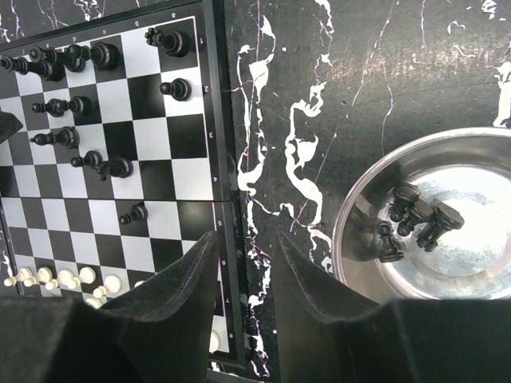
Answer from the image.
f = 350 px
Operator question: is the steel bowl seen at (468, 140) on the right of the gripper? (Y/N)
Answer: Y
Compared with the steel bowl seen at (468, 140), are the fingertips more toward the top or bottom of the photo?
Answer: bottom
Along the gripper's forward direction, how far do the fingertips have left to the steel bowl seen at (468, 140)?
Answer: 48mm
